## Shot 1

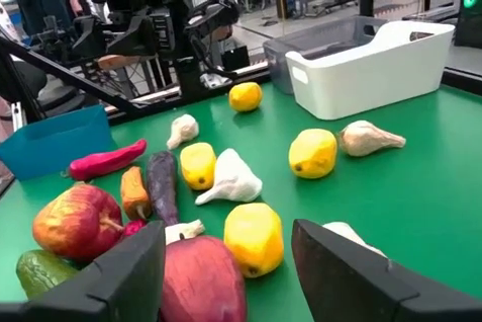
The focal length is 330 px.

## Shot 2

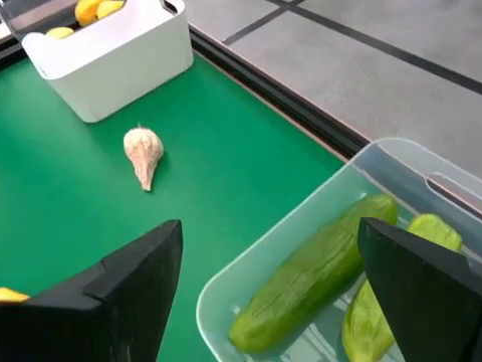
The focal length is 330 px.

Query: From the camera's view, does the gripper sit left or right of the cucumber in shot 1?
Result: Right
